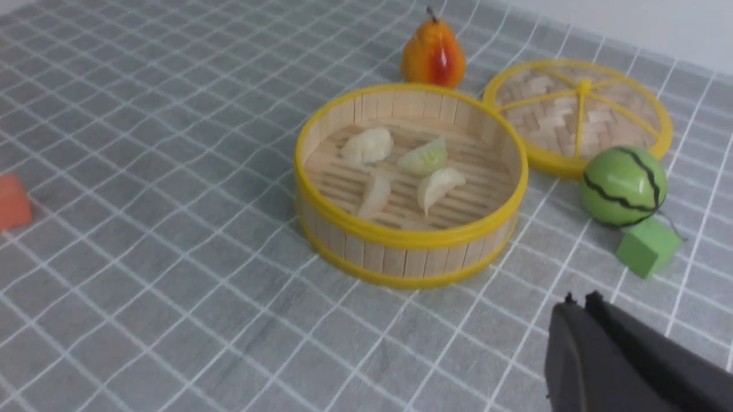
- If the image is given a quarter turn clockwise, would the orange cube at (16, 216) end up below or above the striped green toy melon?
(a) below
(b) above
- (b) above
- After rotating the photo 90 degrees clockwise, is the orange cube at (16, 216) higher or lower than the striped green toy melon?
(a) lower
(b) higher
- (b) higher
